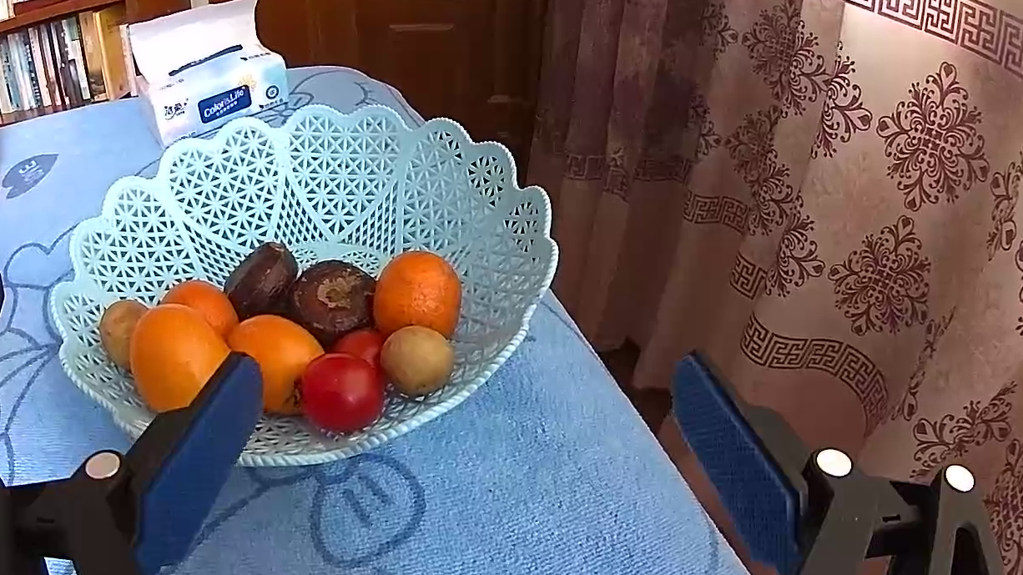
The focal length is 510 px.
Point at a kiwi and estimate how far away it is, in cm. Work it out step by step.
Pixel: (417, 360)
Endpoints: (385, 376), (449, 344)
Size in the image = sqrt((449 - 385)^2 + (376 - 344)^2) = 72 px
Physical size: about 2.5 cm
Depth = focal length * physical size / size in the image = 510 * 2.5 / 72 = 17.7 cm
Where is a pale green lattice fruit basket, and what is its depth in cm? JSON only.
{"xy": [336, 176], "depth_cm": 28.8}
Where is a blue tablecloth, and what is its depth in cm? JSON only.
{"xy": [511, 543], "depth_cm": 14.2}
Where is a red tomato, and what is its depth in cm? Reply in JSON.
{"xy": [342, 393], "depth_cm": 15.4}
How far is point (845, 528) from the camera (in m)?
0.046
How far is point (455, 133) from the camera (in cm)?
26.7
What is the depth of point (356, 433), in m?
0.158
